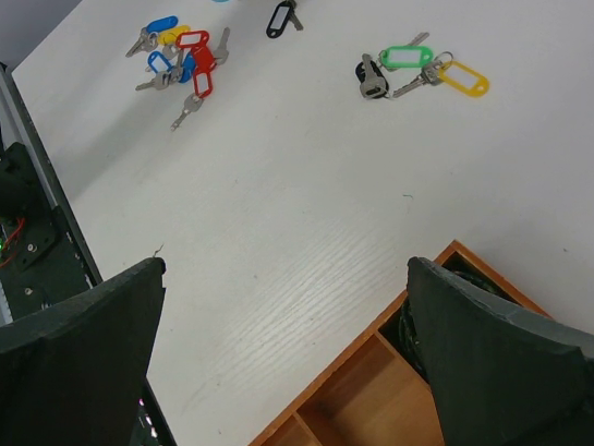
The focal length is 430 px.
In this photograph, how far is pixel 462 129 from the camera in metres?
0.375

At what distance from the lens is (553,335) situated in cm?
8.2

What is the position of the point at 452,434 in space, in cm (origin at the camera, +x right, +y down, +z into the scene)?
(4.0, 5.5, 11.1)

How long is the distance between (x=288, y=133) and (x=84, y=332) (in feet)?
1.220

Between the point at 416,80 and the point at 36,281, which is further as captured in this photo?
the point at 36,281

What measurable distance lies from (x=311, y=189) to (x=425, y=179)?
0.107 metres

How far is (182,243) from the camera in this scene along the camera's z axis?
452mm

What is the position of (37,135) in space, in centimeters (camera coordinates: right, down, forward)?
(-37.7, -12.7, 60.6)

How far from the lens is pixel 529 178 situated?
343 millimetres

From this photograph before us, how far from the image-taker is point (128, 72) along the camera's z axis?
22.22 inches

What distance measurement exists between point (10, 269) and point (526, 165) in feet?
1.931

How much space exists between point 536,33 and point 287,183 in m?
0.262

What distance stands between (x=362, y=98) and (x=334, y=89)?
33 mm

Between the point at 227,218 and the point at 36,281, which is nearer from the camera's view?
the point at 227,218

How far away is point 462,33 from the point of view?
1.316ft

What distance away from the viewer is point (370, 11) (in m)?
0.447

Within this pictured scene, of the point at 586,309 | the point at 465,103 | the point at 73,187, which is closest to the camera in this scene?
the point at 586,309

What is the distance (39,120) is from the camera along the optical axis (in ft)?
1.997

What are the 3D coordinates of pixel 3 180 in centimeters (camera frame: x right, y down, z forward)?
(-35.8, -5.2, 50.9)

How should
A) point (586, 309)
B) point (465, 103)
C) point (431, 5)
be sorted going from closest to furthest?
point (586, 309), point (465, 103), point (431, 5)

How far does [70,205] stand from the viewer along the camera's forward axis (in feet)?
1.748

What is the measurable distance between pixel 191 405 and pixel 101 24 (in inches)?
21.61

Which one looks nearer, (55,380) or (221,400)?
(55,380)
